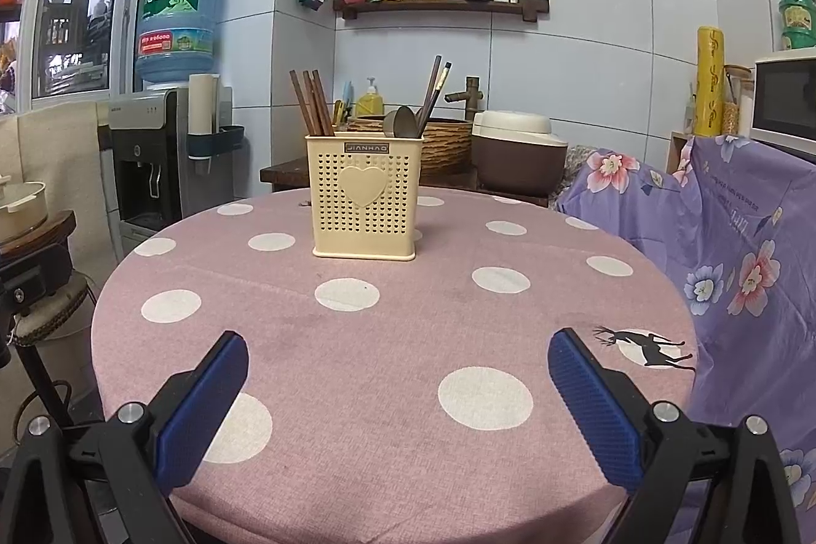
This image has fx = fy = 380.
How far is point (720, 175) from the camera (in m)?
0.720
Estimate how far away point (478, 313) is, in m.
0.368
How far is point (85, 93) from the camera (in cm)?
84.8
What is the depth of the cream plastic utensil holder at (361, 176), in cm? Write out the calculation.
Actual span ≈ 13.1 cm
Edges: (311, 193), (416, 198)
Span in pixels = √((416 - 311)² + (198 - 193)²) = 105 px
Distance from the camera = focal length · actual span / span in pixels = 380 · 13.1 / 105 = 47.4 cm
